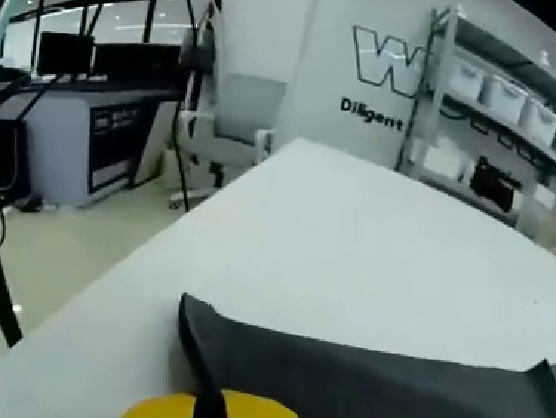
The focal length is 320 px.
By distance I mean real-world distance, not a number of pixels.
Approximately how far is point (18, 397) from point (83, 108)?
172.6cm

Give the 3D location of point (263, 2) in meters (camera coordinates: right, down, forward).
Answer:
(-0.025, -1.535, 1.971)

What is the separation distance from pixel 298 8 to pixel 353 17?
1.616 feet

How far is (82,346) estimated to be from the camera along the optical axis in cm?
13.0

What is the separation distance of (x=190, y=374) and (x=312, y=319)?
95mm

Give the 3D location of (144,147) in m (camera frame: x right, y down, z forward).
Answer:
(-0.920, -0.459, 2.061)

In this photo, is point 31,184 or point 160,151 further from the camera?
point 160,151

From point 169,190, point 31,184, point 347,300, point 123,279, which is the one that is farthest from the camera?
point 169,190

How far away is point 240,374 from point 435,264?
312 mm

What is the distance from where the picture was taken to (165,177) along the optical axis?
2326 millimetres

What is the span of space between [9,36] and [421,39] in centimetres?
534.2

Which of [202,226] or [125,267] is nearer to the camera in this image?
[125,267]

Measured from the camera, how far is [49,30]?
2914 millimetres

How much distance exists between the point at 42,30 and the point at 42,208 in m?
3.294

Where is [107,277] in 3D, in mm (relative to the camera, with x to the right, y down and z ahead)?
(-114, 45, 186)

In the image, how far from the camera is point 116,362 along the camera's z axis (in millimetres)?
129

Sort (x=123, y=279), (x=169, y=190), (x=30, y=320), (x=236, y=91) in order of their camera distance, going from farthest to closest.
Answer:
1. (x=169, y=190)
2. (x=236, y=91)
3. (x=30, y=320)
4. (x=123, y=279)

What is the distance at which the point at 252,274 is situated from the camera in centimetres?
23.7

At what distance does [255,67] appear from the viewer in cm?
212.2

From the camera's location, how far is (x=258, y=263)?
0.837ft

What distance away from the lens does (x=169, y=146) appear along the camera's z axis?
7.646 feet

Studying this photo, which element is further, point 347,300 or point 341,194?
point 341,194

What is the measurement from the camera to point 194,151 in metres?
2.042
